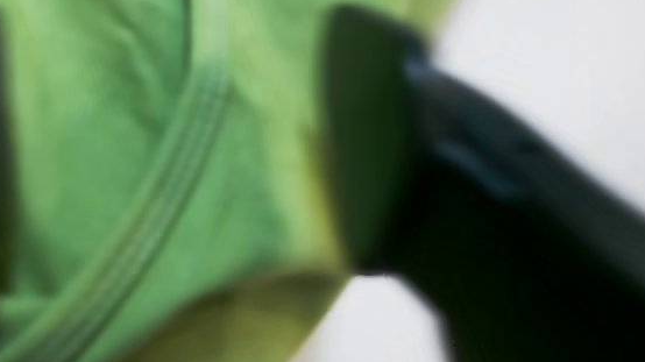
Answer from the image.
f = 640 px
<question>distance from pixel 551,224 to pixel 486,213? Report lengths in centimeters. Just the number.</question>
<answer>0.8</answer>
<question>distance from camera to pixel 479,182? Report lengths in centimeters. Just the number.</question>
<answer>7.7</answer>
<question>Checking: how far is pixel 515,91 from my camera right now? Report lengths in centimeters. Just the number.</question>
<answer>20.8</answer>
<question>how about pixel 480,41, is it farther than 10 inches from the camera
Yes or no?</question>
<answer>No</answer>
